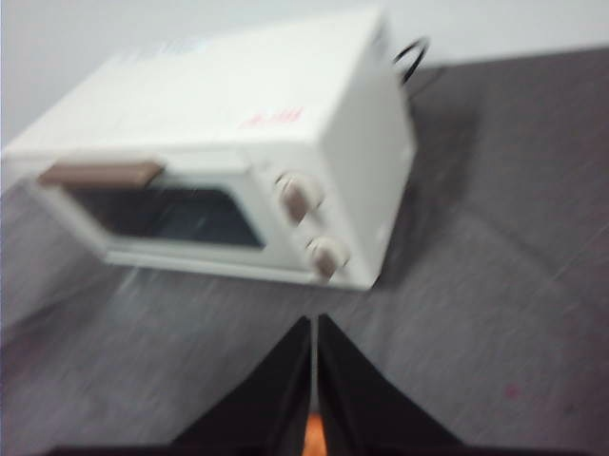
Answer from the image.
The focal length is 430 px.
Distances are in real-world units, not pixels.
The distance from the point at (563, 61) to the point at (24, 236) is 86.5 centimetres.
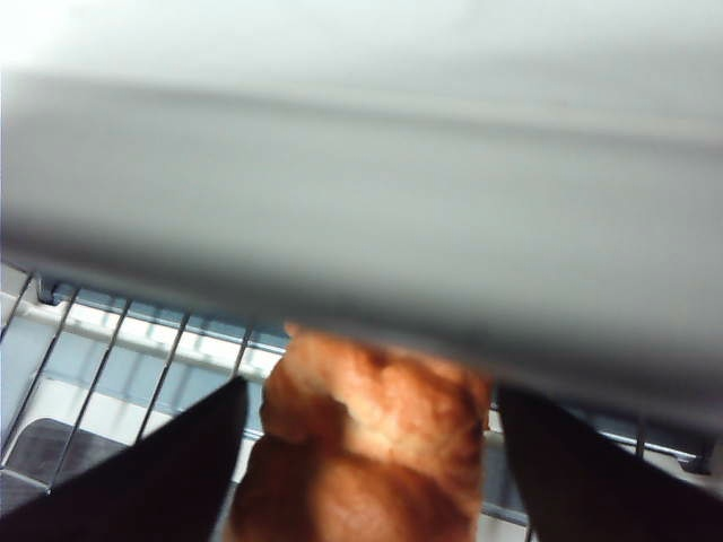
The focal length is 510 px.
The distance from the point at (72, 218) to the point at (371, 512) is 12.8 centimetres.
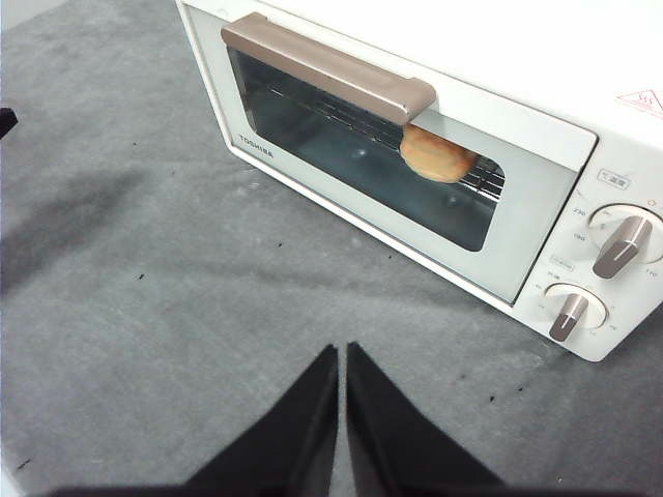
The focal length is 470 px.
The distance from the point at (393, 38) to the point at (272, 301) is 22.8 centimetres.
